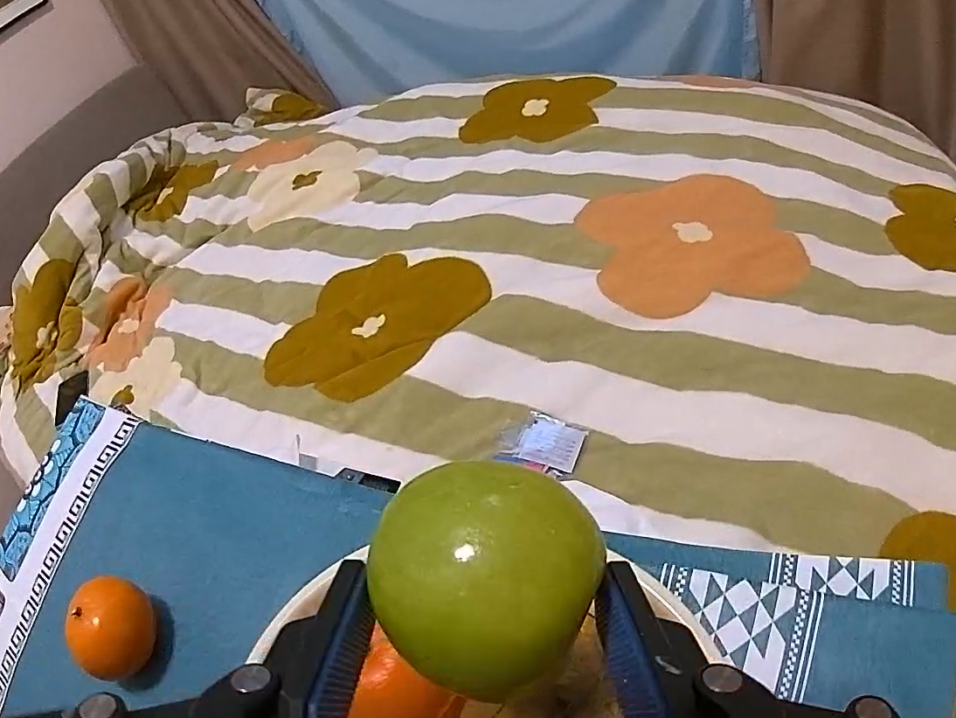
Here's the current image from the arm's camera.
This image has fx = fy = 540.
Once the picture is given a quarter turn to the left, is the orange @ (109, 625) positioned higher or lower than the green apple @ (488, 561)? -> Lower.
Which way do you tap the orange @ (109, 625), left or right in this view, to close the gap between it and the green apple? -> Right.
